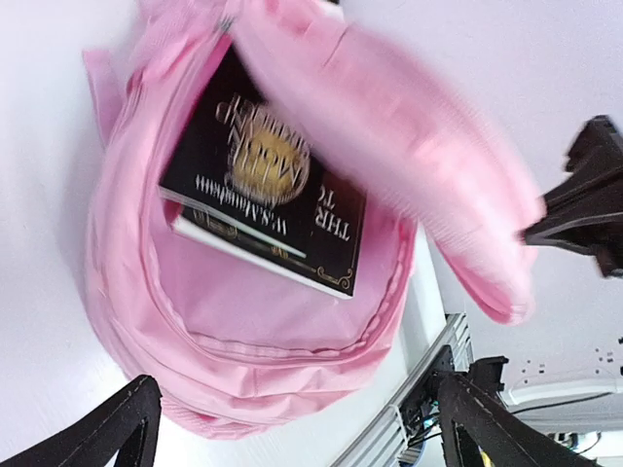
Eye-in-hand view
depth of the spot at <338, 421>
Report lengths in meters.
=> Close to 0.377 meters.
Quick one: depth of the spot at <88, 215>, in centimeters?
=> 23.3 centimeters or so.
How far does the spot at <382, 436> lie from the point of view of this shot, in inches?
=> About 16.2 inches from the camera.
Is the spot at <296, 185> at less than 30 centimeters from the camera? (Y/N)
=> Y
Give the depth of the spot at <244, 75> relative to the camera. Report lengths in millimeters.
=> The depth is 210 millimeters.
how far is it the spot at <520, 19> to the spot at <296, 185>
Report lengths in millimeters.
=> Somewhere around 536 millimeters.
